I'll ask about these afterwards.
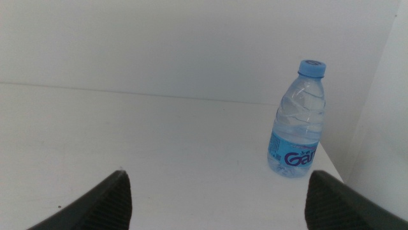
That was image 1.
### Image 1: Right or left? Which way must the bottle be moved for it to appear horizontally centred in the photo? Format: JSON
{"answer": "left"}

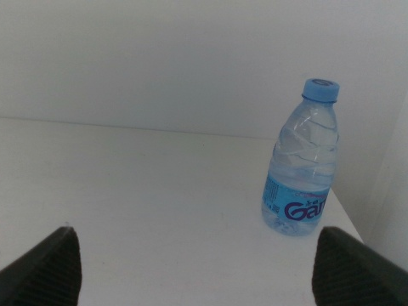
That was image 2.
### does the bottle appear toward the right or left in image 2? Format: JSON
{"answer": "right"}

